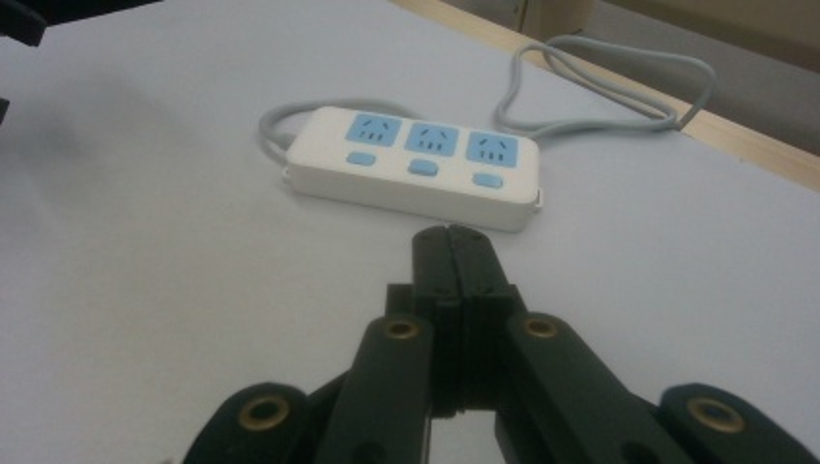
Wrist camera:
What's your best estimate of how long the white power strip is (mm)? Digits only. 167
